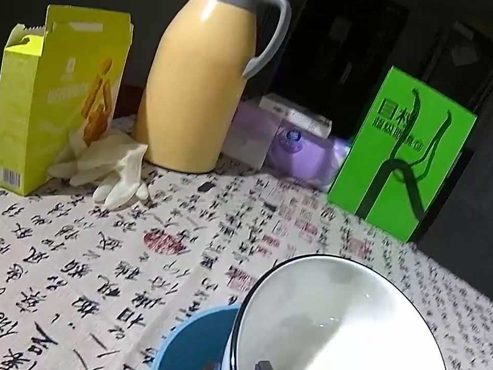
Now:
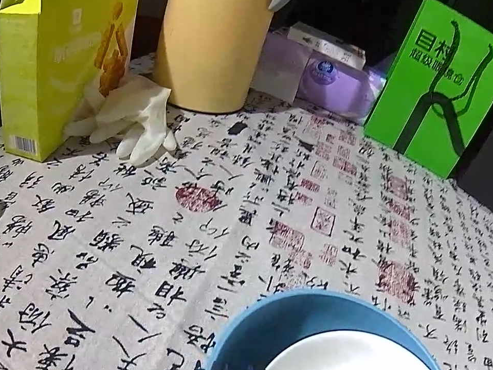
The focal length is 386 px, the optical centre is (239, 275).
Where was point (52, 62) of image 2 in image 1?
[44, 103]
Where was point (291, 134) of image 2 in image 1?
[257, 196]
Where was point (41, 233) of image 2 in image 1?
[17, 255]
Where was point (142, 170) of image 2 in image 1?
[115, 213]
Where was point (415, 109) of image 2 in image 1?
[377, 175]
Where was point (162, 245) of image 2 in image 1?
[127, 278]
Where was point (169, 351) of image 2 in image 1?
[126, 367]
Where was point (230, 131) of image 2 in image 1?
[199, 189]
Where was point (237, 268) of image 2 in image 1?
[195, 304]
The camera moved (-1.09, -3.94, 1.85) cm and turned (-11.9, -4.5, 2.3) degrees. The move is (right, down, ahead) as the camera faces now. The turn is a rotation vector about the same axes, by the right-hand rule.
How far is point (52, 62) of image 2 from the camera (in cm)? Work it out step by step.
Same point in image 1: (44, 103)
Lens distortion: too large to triangulate
Estimated depth: about 28.7 cm
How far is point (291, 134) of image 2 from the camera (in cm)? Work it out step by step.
Same point in image 1: (257, 196)
Lens distortion: too large to triangulate
Estimated depth: about 53.3 cm
